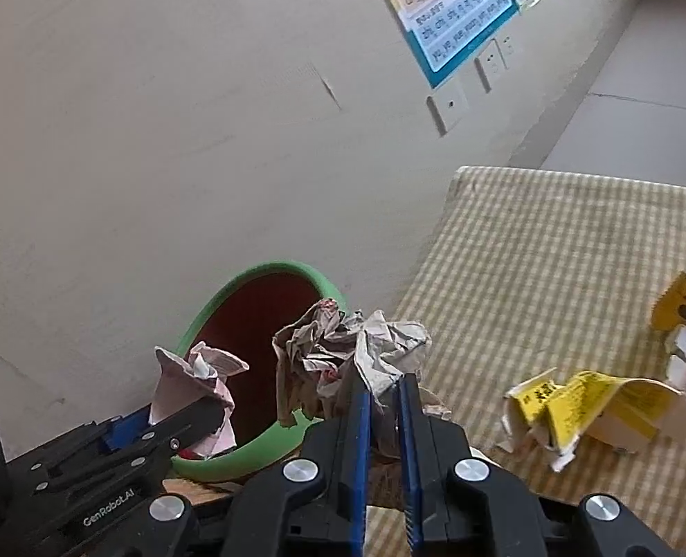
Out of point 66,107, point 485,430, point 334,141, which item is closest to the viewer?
point 485,430

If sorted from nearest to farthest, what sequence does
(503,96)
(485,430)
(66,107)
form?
(485,430) < (66,107) < (503,96)

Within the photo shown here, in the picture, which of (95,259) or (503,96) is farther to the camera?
(503,96)

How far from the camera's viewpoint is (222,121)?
526mm

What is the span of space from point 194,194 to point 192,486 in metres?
0.36

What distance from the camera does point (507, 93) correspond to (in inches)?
34.25

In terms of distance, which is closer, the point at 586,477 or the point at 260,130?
the point at 586,477

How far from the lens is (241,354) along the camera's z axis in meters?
0.54

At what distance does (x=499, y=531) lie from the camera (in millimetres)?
57

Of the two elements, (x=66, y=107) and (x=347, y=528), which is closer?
(x=347, y=528)

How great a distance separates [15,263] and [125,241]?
15.4 cm

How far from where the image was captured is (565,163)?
98.3 cm

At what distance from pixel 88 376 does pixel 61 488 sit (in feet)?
1.44

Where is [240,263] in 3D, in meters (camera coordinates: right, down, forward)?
(-0.149, -0.022, 0.608)

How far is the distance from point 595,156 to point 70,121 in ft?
3.71

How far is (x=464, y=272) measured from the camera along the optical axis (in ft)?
1.19

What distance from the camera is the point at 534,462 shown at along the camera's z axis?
0.24 m

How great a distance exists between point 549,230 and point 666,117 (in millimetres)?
998

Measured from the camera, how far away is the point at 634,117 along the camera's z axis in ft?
3.10

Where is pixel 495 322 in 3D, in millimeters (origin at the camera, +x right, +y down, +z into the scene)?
(119, 35, 317)

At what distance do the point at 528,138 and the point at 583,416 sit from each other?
3.098 feet

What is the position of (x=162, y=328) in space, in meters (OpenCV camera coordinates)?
(-0.256, 0.069, 0.561)

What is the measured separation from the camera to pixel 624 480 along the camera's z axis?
0.20 meters
